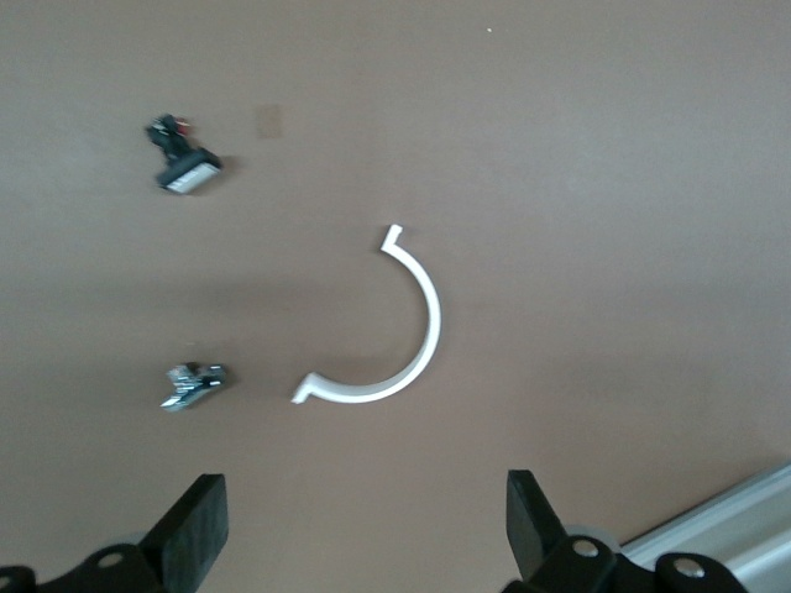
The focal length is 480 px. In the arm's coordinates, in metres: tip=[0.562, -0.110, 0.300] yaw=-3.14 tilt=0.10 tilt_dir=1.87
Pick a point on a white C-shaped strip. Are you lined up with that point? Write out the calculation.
White C-shaped strip: pixel (317, 386)
Where the gripper would land: (379, 308)
Error right in the image ≈ -0.061 m
Error up in the image ≈ -0.071 m
Image right, in the arm's axes = (cos(yaw), sin(yaw)) = (cos(-3.14), sin(-3.14)) = (-1.000, -0.002)
Image up, in the arm's axes = (-sin(yaw), cos(yaw)) = (0.002, -1.000)
Move = error right × image right + error up × image up = -0.061 × (-1.000, -0.002) + (-0.071) × (0.002, -1.000) = (0.061, 0.071) m
Goal = tip + move = (0.562, -0.110) + (0.061, 0.071) = (0.623, -0.039) m
Distance to move = √(0.061² + 0.071²) = 0.094 m
Lined up (within 0.02 m)? 0.094 ≥ 0.02, so no
